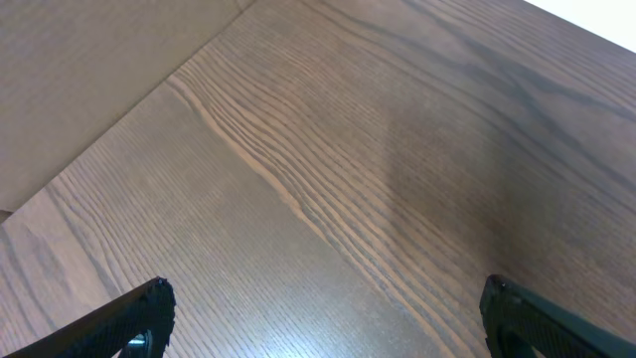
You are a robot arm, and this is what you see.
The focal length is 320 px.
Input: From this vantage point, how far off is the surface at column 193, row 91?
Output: 39.8 cm
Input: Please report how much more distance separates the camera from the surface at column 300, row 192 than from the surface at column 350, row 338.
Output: 5.3 cm
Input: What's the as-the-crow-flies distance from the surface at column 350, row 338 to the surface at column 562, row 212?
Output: 21.8 cm
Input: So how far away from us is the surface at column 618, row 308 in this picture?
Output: 25.4 cm
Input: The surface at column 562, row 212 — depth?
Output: 28.4 cm
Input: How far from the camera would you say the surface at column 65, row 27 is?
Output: 31.4 cm
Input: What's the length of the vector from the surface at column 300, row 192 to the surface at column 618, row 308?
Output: 28.2 cm
